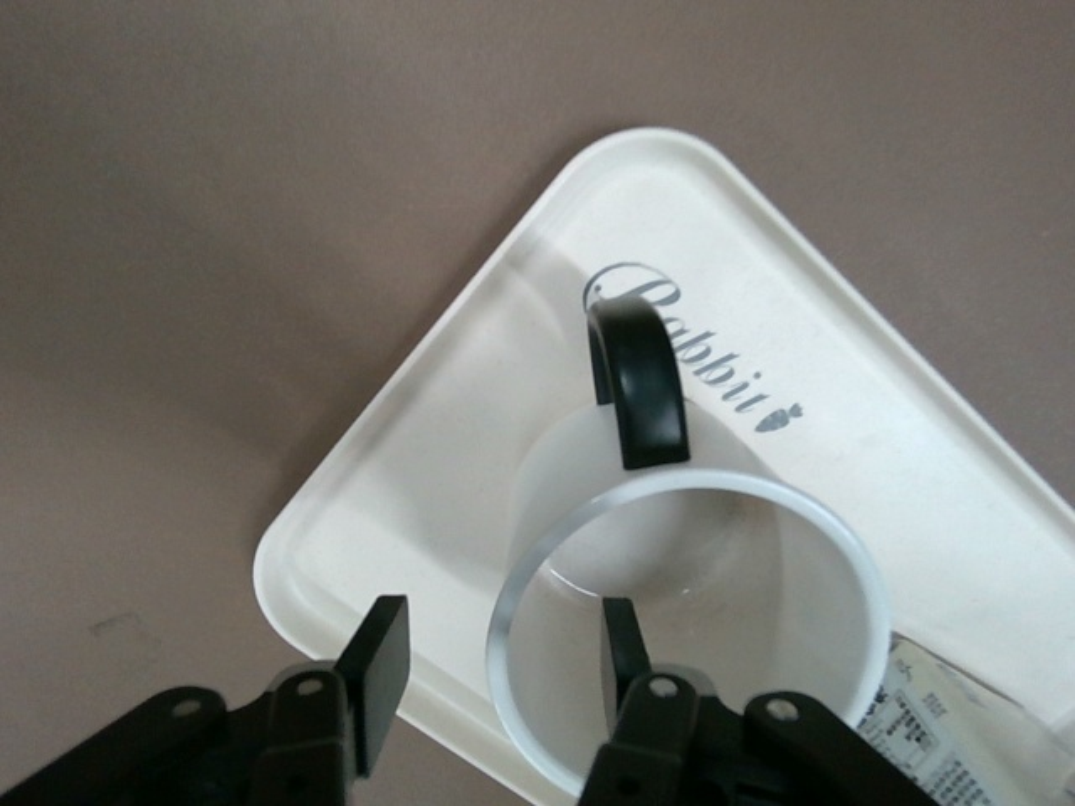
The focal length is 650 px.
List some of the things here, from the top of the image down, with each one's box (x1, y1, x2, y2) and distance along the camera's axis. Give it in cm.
white tray: [254, 129, 1075, 804], 24.4 cm
white mug: [487, 297, 890, 794], 22.2 cm

